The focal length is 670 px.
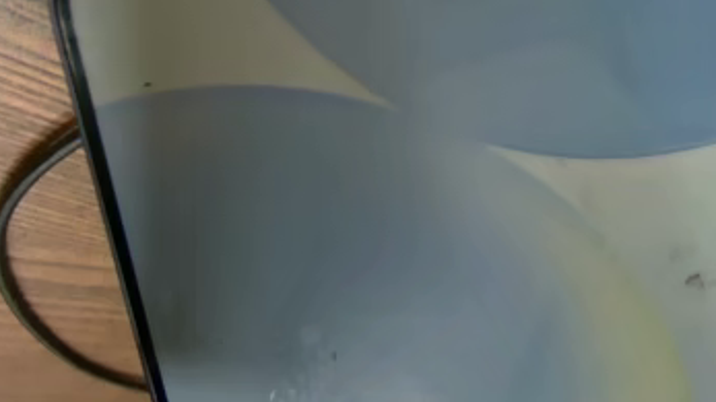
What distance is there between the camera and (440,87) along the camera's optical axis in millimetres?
65

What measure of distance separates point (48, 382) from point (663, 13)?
1.026 ft

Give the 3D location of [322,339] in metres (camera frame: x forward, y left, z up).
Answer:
(0.079, 0.004, -0.016)

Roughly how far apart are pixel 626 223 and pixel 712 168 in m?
0.01

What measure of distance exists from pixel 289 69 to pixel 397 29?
0.01 metres

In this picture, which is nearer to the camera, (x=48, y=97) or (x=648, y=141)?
(x=648, y=141)

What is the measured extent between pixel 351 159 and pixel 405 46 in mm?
13

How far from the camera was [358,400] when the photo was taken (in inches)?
3.23

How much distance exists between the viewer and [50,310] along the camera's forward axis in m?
0.27

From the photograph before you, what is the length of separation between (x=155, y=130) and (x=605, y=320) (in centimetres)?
5.2

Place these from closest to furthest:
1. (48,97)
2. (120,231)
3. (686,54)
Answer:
(686,54) → (120,231) → (48,97)

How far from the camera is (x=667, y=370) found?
0.235ft

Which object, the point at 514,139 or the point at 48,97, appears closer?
the point at 514,139

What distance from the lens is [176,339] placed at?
0.275 feet

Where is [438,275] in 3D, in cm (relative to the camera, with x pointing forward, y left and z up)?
(7.3, -0.9, -0.8)

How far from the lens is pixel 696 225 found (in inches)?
2.53

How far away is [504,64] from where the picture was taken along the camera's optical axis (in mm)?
62

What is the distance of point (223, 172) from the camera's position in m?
0.07

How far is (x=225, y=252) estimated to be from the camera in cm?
7.7

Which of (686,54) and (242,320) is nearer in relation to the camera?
(686,54)

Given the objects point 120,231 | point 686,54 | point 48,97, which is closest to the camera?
point 686,54

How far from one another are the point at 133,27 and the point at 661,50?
1.97 inches

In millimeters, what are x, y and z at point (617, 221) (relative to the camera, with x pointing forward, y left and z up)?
(66, -27, -2)
